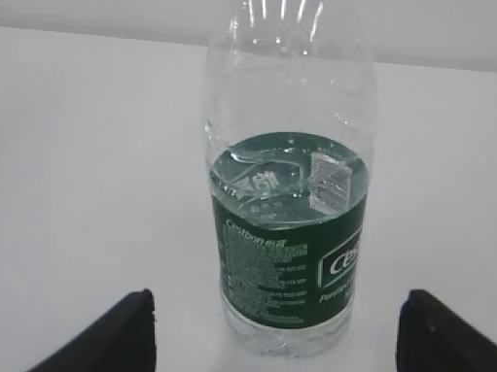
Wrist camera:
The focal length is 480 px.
Ignoring left-right and up-down, how far ahead of the fingers along the approach axis is the bottle? Use a full sentence. -> Projected onto the approach axis, the distance from the fingertips to the bottle comes to 29.8cm.
lateral offset of the bottle from the gripper fingers? Use a full sentence. -> The lateral shift required before the jaws line up with the bottle is 1.9cm to the right.
Straight-line distance, gripper fingertips to the green label near <288, 279>? Tell me briefly. -> The green label near <288, 279> lies roughly 4.6cm from the fingertips.
